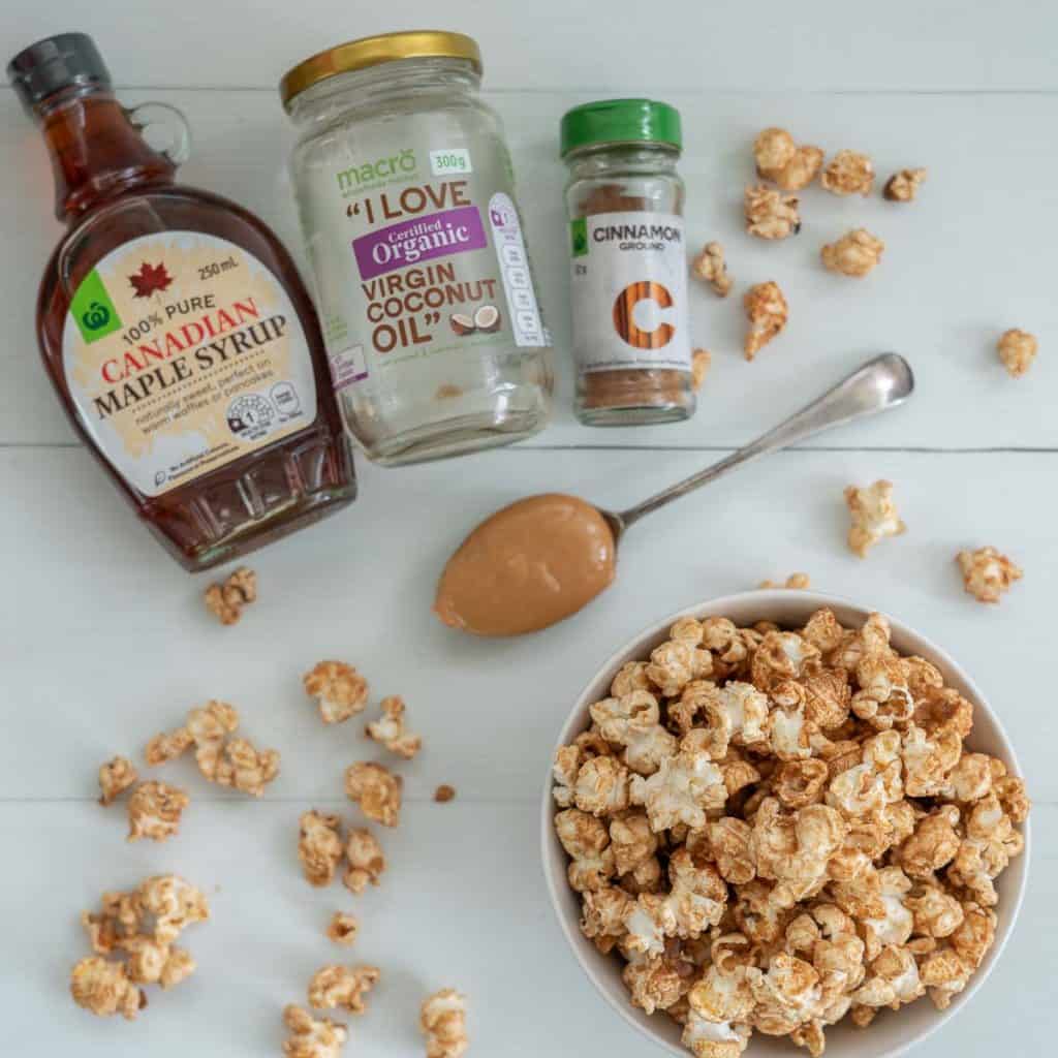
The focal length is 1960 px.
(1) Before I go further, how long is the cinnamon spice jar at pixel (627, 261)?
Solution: 0.101 m
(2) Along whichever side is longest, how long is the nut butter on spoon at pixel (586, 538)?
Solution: 0.168 m
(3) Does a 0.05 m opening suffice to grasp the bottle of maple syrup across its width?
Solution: No
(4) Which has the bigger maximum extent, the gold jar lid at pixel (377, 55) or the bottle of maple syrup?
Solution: The bottle of maple syrup
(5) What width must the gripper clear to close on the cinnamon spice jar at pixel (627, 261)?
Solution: 0.034 m
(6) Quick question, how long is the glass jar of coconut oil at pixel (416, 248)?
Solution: 0.127 m
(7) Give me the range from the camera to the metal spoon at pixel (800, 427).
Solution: 0.630 m
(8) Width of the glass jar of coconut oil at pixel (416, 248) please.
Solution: 0.063 m
